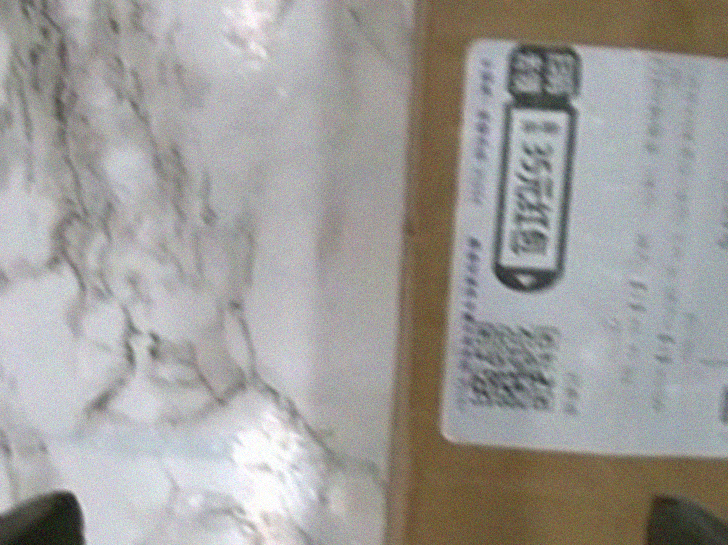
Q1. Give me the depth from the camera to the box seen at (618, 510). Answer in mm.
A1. 194

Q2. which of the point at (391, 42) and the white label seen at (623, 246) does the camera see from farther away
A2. point at (391, 42)

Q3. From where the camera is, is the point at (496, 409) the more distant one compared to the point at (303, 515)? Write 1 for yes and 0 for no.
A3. 0

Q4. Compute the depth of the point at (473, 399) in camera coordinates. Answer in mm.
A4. 195

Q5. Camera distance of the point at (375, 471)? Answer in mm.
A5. 271

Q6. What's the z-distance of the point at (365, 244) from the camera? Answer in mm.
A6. 266

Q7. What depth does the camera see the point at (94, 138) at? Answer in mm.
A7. 265

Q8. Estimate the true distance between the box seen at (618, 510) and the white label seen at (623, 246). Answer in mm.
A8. 52

